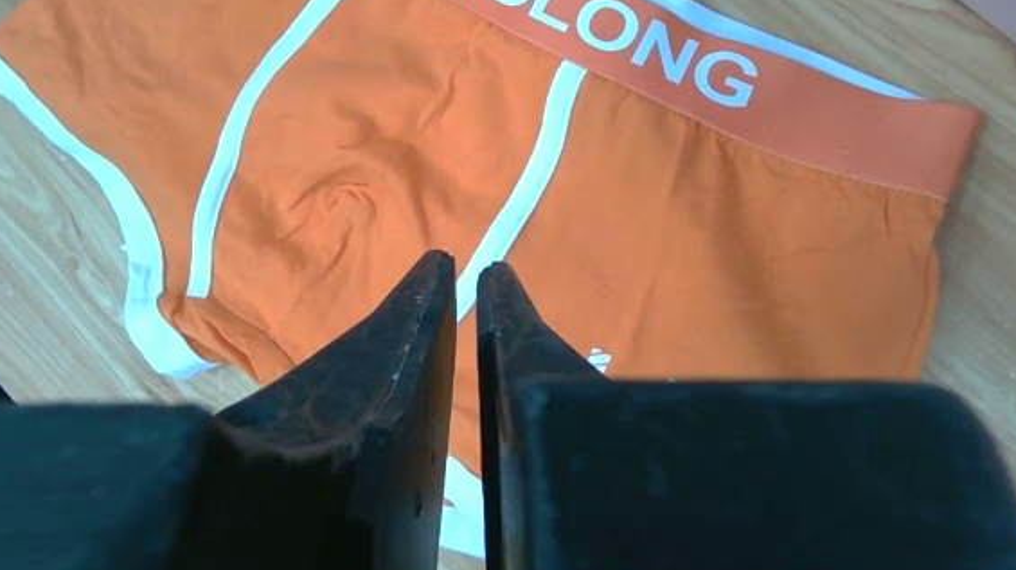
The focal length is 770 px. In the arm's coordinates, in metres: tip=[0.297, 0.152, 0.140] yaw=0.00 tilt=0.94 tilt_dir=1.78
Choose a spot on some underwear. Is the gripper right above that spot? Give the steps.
Underwear: pixel (353, 80)
Where the gripper would land: (583, 240)
Gap right in the image: about -0.083 m
Gap up in the image: about 0.058 m
Image right, in the arm's axes = (cos(yaw), sin(yaw)) = (cos(0.00), sin(0.00)) = (1.000, 0.000)
Image up, in the arm's axes = (-sin(yaw), cos(yaw)) = (0.000, 1.000)
Move = gap right * image right + gap up * image up = -0.083 * (1.000, 0.000) + 0.058 * (0.000, 1.000) = (-0.083, 0.058) m
New position = tip + move = (0.297, 0.152) + (-0.083, 0.058) = (0.214, 0.210) m
Distance to move = sqrt((-0.083)^2 + 0.058^2) = 0.101 m
Lined up (within 0.02 m)? 0.101 >= 0.02, so no
